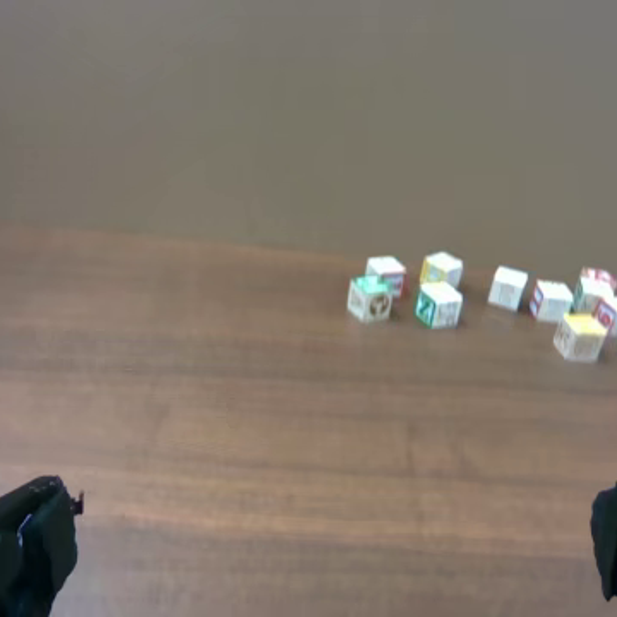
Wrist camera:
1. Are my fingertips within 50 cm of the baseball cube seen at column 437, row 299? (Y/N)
Y
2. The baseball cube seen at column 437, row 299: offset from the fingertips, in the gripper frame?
right 8.2 cm, then down 13.9 cm, then forward 38.2 cm
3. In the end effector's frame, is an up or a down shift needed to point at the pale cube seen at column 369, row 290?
down
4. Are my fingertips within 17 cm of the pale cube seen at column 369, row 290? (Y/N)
N
